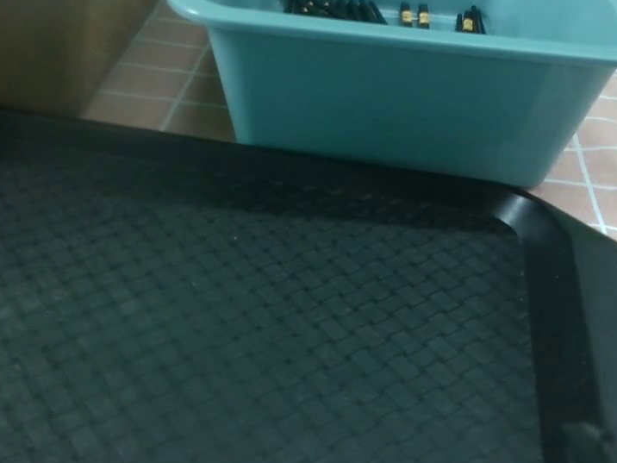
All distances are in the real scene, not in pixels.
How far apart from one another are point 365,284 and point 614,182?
18.8cm

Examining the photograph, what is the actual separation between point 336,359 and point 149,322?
0.07 meters

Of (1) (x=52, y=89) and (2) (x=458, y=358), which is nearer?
(2) (x=458, y=358)

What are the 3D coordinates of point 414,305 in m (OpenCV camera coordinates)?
(0.045, 0.031, 0.328)

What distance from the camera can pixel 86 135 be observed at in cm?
40.9

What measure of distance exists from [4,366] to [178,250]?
0.292 feet

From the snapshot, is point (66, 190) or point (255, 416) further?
point (66, 190)

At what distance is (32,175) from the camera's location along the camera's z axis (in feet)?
1.27

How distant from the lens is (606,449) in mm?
96

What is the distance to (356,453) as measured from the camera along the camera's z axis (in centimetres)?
26.5

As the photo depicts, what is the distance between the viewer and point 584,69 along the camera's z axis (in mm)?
354

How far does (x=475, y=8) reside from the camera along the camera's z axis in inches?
23.78

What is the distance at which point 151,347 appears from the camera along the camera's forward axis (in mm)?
300

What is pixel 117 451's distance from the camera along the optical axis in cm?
26.1

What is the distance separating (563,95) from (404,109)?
0.247ft

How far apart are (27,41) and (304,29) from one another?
0.14 metres

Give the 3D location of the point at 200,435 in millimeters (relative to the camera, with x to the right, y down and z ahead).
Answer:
(-37, 70, 268)

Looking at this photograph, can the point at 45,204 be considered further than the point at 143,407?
Yes

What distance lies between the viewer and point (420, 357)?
30.4 centimetres

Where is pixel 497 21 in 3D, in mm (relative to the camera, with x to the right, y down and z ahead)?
(140, -155, 582)

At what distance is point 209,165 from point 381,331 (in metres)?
0.14
